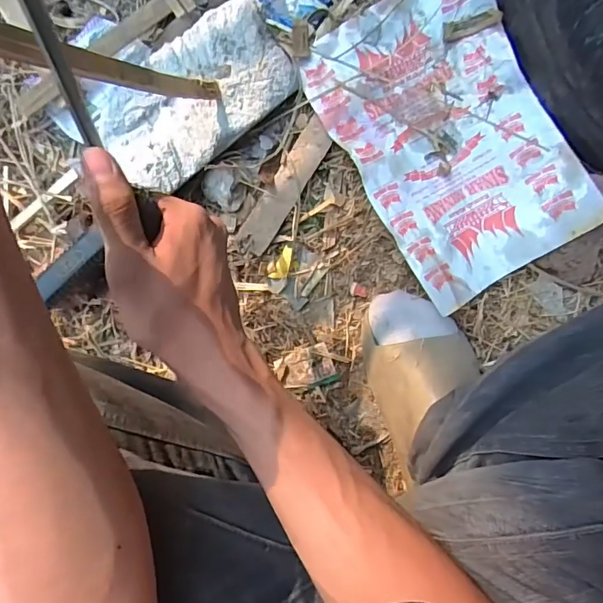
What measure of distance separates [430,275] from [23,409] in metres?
0.387

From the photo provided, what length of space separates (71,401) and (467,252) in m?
0.424

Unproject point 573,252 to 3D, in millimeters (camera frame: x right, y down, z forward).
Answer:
(283, -51, 486)

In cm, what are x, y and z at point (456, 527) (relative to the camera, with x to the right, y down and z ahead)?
(9.4, 13.6, 28.2)

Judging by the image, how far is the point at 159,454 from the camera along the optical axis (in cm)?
32.1

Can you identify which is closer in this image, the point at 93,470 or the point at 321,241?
the point at 93,470

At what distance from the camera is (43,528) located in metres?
0.180

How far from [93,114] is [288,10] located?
23.3cm

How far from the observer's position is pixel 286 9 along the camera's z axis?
492 millimetres

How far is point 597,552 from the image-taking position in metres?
0.189

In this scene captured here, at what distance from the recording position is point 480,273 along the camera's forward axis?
501 millimetres

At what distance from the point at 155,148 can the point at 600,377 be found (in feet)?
1.310

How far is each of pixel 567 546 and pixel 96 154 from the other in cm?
29.2

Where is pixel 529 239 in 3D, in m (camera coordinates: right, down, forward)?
(0.245, -0.067, 0.501)

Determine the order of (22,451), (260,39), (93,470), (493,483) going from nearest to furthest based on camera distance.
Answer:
(22,451)
(93,470)
(493,483)
(260,39)

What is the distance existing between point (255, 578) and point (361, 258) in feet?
1.100

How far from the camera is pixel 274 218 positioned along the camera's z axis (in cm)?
50.0

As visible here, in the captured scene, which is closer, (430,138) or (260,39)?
(260,39)

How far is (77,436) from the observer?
18.9 cm

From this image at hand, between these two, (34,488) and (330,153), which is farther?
(330,153)

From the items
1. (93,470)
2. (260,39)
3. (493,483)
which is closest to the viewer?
(93,470)

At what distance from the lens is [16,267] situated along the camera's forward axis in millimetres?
176

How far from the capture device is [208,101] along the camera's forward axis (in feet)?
1.460
